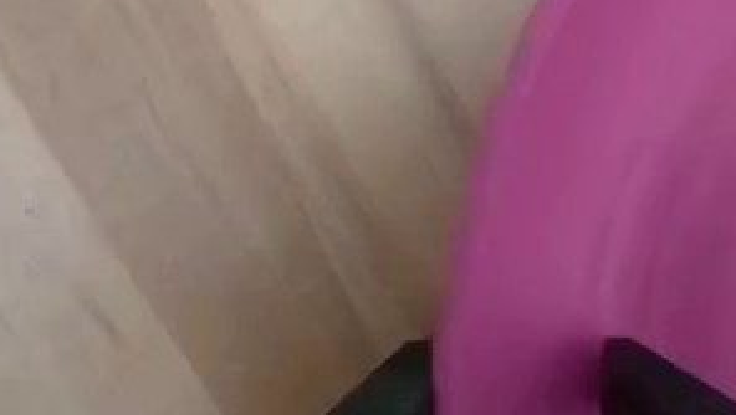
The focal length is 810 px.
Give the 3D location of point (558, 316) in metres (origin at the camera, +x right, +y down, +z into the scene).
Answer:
(0.023, 0.013, 0.096)

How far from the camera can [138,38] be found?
109mm

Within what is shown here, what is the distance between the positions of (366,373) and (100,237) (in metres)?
0.040

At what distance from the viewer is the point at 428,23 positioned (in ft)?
0.357

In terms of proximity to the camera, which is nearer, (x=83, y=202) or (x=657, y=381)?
(x=657, y=381)

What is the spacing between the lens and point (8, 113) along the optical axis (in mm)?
110

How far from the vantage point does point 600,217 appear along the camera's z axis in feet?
0.324

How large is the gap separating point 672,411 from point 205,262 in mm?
63

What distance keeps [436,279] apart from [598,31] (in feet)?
0.130

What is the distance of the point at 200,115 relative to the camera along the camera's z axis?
110 mm

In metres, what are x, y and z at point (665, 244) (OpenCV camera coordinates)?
(0.040, 0.005, 0.103)

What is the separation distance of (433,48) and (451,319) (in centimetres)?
4.1

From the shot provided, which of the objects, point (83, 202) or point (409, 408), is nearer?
point (409, 408)

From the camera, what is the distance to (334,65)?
109 millimetres

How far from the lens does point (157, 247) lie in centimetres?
11.0

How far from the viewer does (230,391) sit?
111 mm

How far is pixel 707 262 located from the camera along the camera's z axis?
0.341ft

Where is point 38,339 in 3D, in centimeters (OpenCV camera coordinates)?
(-4.3, 1.8, 11.1)

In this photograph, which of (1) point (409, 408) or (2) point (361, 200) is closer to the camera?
(1) point (409, 408)

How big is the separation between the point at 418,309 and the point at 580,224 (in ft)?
0.085

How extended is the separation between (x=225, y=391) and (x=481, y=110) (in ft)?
0.169
